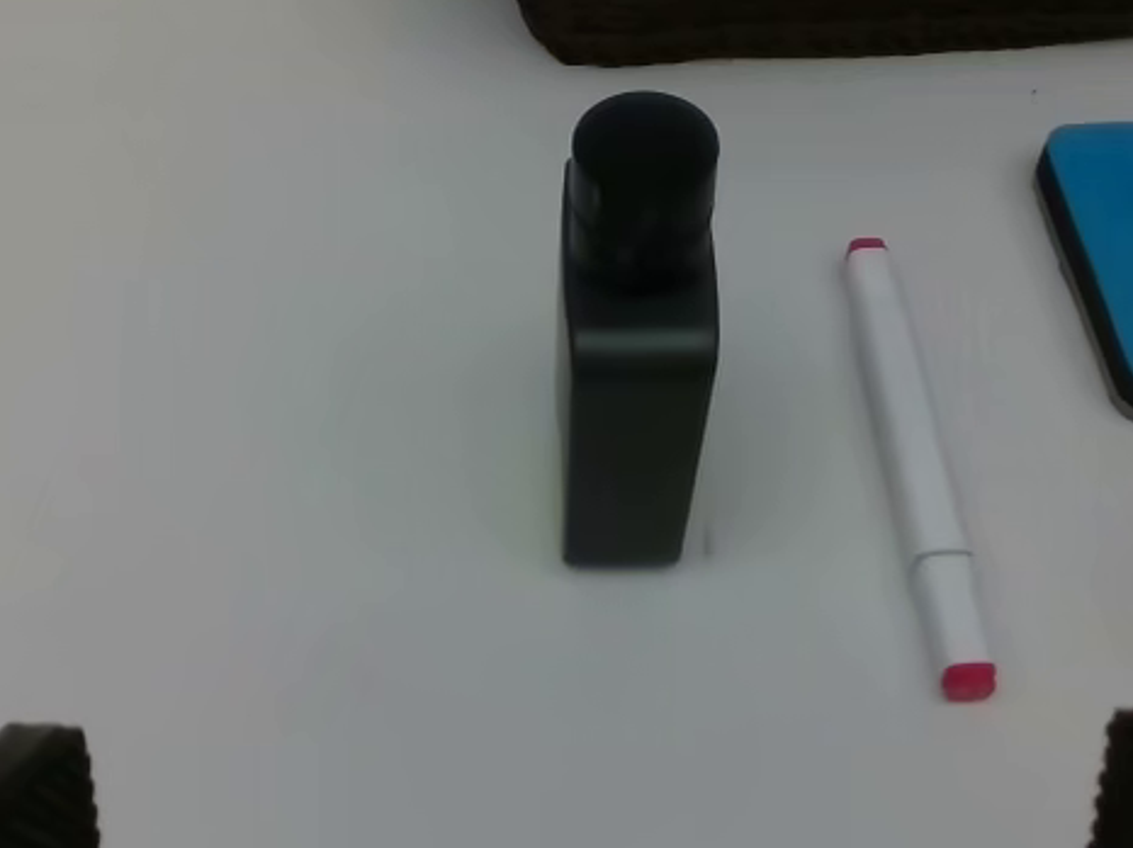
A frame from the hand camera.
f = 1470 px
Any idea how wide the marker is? 1.6 cm
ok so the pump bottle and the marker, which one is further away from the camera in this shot the marker
